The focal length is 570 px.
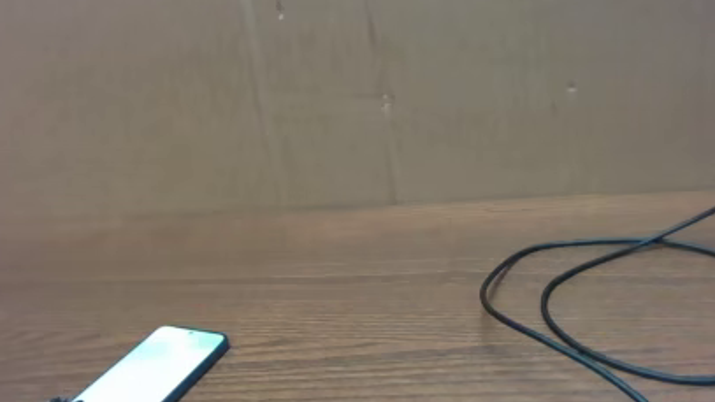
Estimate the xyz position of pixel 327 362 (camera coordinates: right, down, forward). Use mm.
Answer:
(-21, 117, 410)

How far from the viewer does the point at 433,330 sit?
42.1 centimetres

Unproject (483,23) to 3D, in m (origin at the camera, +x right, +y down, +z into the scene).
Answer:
(0.124, -0.173, 0.560)

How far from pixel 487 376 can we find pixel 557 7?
0.36 metres

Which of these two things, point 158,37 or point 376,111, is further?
point 158,37

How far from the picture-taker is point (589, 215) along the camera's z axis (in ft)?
1.79

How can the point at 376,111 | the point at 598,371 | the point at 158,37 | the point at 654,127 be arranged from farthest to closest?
the point at 158,37, the point at 376,111, the point at 654,127, the point at 598,371

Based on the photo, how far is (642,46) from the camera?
526 millimetres

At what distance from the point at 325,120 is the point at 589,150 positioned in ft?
0.93

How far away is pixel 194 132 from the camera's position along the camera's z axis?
27.64 inches

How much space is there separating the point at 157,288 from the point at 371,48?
0.33 metres

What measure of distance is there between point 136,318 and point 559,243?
0.39 m

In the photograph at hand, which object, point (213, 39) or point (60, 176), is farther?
point (60, 176)

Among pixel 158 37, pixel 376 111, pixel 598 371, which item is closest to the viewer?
pixel 598 371

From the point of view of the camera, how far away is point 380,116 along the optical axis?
62.6cm

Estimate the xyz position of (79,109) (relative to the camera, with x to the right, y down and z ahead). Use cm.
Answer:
(-35.1, -11.5, 73.8)

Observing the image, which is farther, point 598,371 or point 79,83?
point 79,83

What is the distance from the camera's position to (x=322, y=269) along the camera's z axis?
1.775 ft

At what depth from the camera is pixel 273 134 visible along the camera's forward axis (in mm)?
672

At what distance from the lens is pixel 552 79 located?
560 mm

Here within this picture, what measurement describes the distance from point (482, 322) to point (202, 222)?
1.344 feet

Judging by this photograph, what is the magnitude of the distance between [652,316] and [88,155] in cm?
68.7

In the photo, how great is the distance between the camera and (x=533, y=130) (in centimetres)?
58.3
